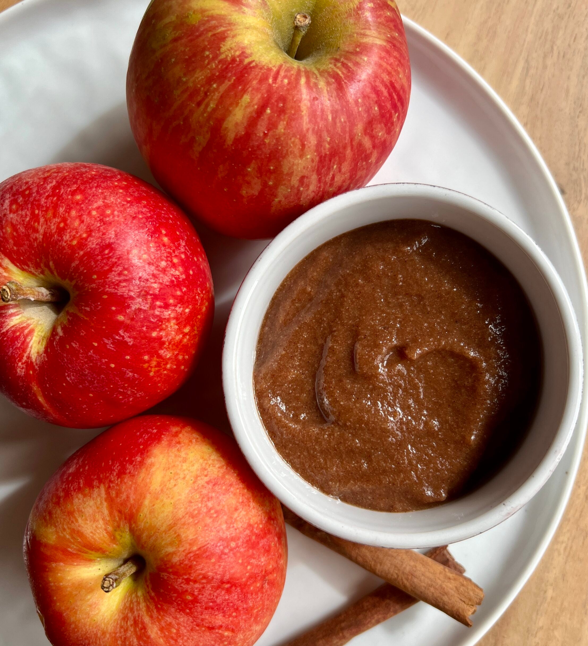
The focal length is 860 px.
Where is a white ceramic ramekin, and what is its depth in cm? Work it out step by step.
Position in the image: (550, 396)
Edge pixels: (323, 205), (496, 522)
Apparent span = sqrt((496 - 323)^2 + (522 - 205)^2) = 361 px
True span ≈ 8.9 cm
Distance from the camera = focal length * true span / apparent span = 860 * 8.9 / 361 = 21.2 cm
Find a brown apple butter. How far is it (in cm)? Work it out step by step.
Position in the image: (399, 364)
Edge pixels: (318, 488), (476, 243)
Apparent span = sqrt((476 - 318)^2 + (488 - 243)^2) = 292 px
True span ≈ 7.3 cm
Distance from the camera = focal length * true span / apparent span = 860 * 7.3 / 292 = 21.5 cm
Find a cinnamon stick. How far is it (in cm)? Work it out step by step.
Position in the image: (404, 572)
Edge pixels: (284, 516), (478, 605)
Apparent span = sqrt((478 - 284)^2 + (605 - 516)^2) = 213 px
True span ≈ 6.0 cm
Distance from the camera = focal length * true span / apparent span = 860 * 6.0 / 213 = 24.2 cm
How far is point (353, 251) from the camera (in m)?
0.219
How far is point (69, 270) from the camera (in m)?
0.208
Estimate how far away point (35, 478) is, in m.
0.248
